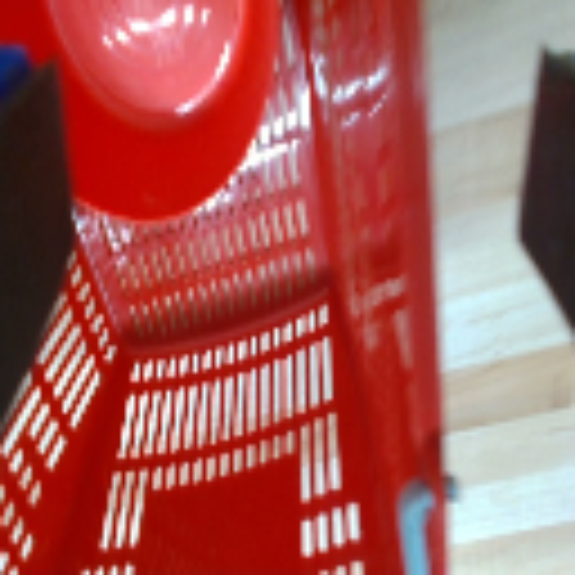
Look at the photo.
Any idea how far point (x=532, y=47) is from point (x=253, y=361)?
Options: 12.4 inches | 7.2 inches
7.2 inches
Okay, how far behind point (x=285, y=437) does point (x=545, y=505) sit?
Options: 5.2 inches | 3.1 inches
3.1 inches
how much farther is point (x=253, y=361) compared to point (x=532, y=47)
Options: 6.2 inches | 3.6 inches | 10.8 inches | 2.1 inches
2.1 inches
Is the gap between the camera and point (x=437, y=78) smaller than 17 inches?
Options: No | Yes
Yes
